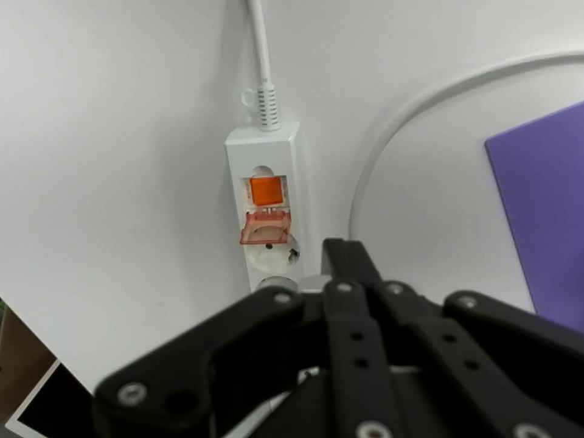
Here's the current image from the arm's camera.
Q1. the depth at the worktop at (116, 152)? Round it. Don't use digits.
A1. Thirty-five centimetres

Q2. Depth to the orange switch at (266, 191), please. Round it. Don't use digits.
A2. Thirty-one centimetres

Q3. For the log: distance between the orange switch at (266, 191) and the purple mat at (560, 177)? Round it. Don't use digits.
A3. Twenty-one centimetres

